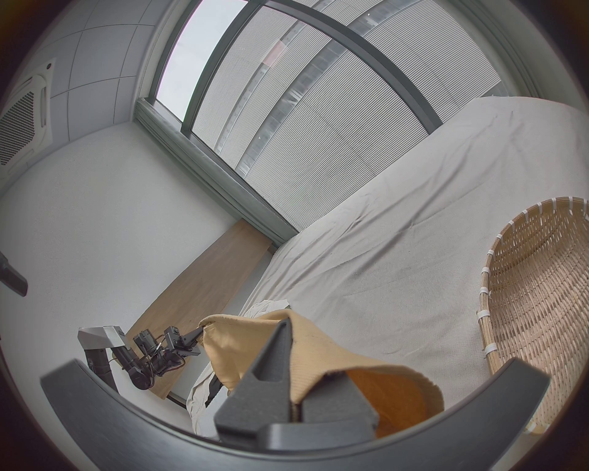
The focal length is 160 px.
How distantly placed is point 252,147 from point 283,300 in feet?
4.039

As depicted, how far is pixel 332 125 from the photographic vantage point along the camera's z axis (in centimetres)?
94.1

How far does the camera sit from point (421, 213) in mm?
371

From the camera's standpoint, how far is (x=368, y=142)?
3.028ft

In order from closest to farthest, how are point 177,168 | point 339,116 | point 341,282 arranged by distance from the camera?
point 341,282 → point 339,116 → point 177,168

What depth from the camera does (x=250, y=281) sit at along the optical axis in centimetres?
129.2

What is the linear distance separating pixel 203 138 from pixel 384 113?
5.348ft

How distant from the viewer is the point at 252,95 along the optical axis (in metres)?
0.969

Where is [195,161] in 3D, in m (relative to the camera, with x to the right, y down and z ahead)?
(-0.918, -0.698, 1.256)

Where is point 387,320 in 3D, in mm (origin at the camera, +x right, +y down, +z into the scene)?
(181, 163, 258)

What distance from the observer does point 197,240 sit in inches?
46.98

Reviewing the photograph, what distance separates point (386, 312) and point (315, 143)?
1.136 meters

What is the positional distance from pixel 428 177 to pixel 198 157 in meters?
1.663

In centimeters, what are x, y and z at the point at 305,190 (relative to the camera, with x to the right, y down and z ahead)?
(9.3, -37.7, 128.3)

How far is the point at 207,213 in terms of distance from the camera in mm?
1382

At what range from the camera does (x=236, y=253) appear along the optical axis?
4.233 feet

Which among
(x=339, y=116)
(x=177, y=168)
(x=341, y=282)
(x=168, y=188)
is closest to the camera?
(x=341, y=282)

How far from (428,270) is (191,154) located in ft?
5.815

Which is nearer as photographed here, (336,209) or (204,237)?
(336,209)

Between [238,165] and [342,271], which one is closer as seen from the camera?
[342,271]

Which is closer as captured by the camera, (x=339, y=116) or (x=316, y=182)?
(x=339, y=116)

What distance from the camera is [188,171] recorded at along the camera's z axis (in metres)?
1.388

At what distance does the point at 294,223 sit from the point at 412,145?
115.1 cm
